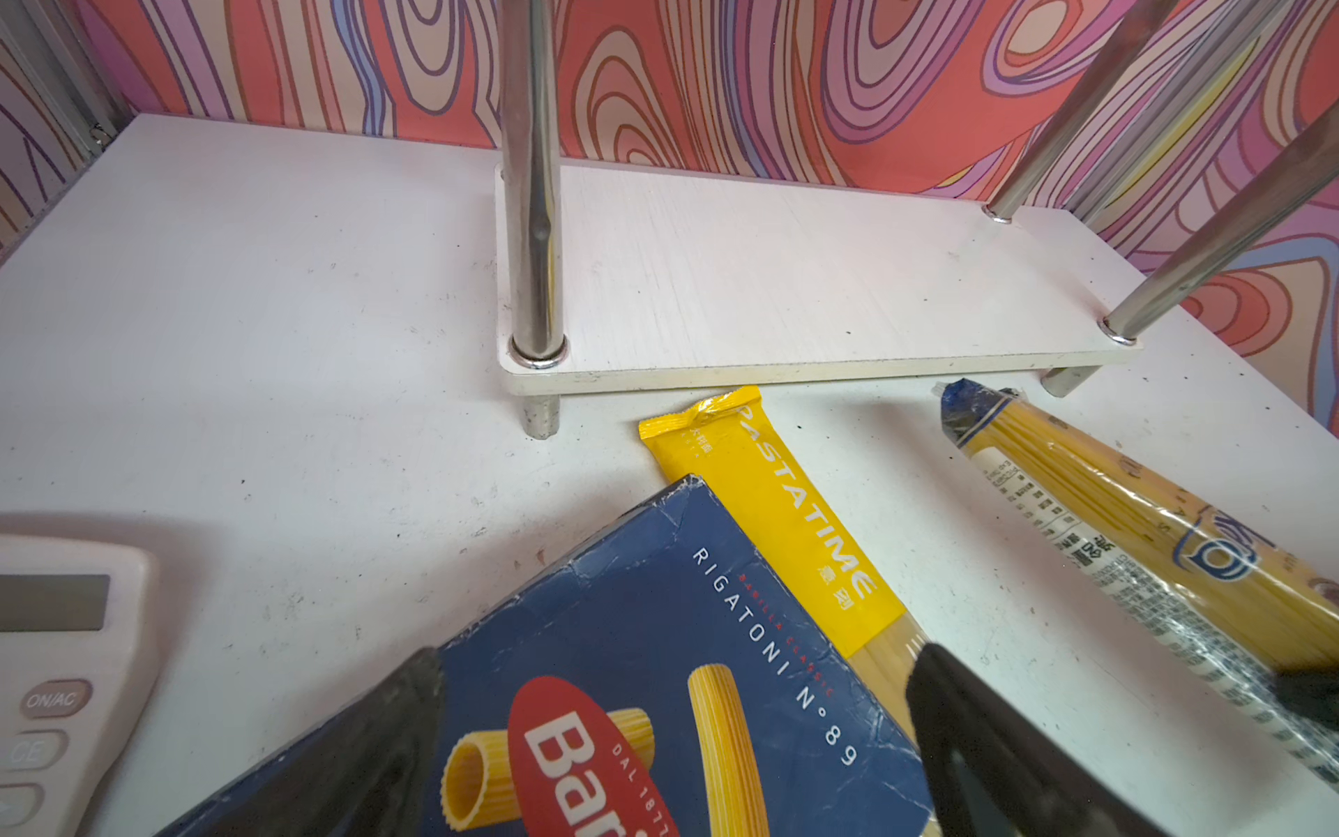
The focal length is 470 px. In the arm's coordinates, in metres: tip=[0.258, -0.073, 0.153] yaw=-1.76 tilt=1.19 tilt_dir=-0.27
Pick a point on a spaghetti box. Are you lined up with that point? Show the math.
Spaghetti box: at (657, 704)
Going straight down, the gripper lands at: (619, 741)
Offset right in the image ≈ 0.012 m
Offset up in the image ≈ 0.010 m
Image right, in the arm's axes = (cos(yaw), sin(yaw)) = (cos(-1.76), sin(-1.76)) = (-0.188, -0.982)
Image up, in the arm's axes = (-sin(yaw), cos(yaw)) = (0.982, -0.188)
Move = offset right × image right + offset up × image up = 0.012 × (-0.188, -0.982) + 0.010 × (0.982, -0.188) = (0.008, -0.014) m
New position = tip + move = (0.258, -0.073) + (0.008, -0.014) = (0.266, -0.087) m
Distance to move = √(0.008² + (-0.014)²) = 0.016 m
Lined up (within 0.02 m)? 0.016 < 0.02, so yes
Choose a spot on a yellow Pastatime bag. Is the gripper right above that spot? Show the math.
Yellow Pastatime bag: at (718, 440)
Going straight down, the gripper lands at: (619, 741)
Offset right in the image ≈ 0.054 m
Offset up in the image ≈ 0.148 m
Image right, in the arm's axes = (cos(yaw), sin(yaw)) = (cos(-1.76), sin(-1.76)) = (-0.188, -0.982)
Image up, in the arm's axes = (-sin(yaw), cos(yaw)) = (0.982, -0.188)
Move = offset right × image right + offset up × image up = 0.054 × (-0.188, -0.982) + 0.148 × (0.982, -0.188) = (0.135, -0.081) m
New position = tip + move = (0.258, -0.073) + (0.135, -0.081) = (0.393, -0.154) m
Distance to move = √(0.135² + (-0.081)²) = 0.157 m
Lined up (within 0.02 m)? 0.157 ≥ 0.02, so no
